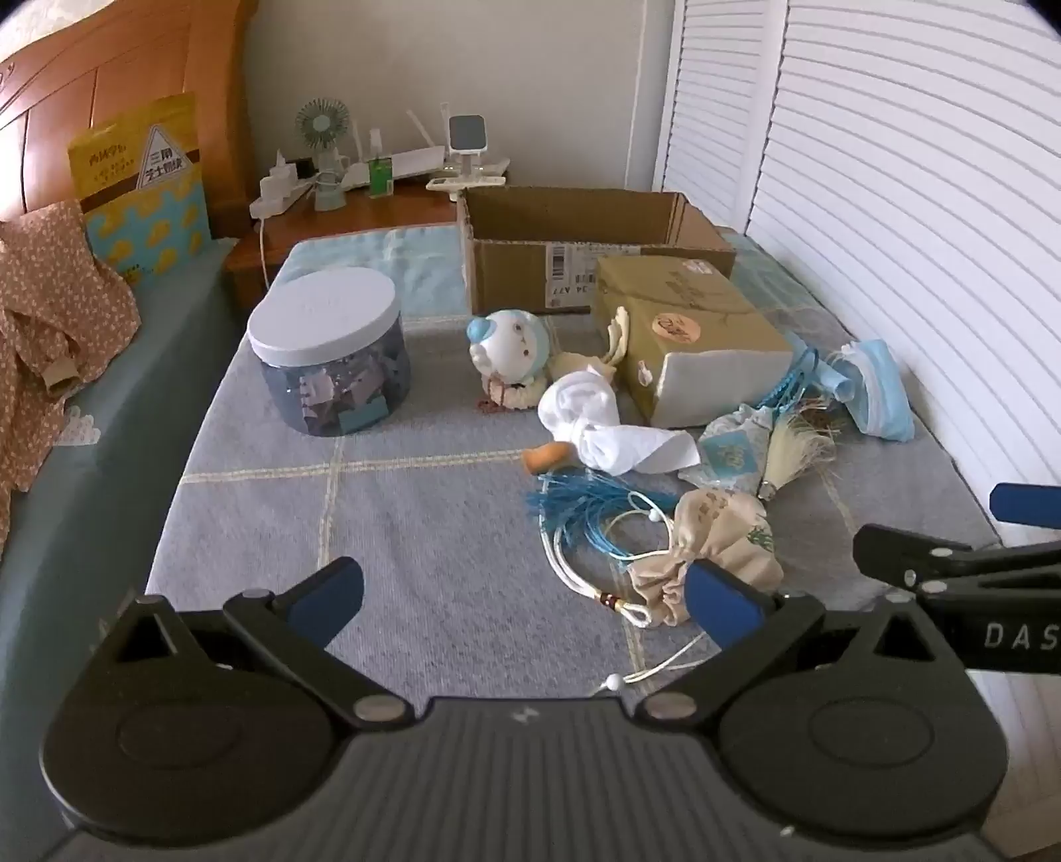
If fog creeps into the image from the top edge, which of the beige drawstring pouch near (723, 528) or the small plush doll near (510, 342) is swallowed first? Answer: the small plush doll
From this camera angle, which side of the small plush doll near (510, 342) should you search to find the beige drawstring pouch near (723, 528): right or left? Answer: right
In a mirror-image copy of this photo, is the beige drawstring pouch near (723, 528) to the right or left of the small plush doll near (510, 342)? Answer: left
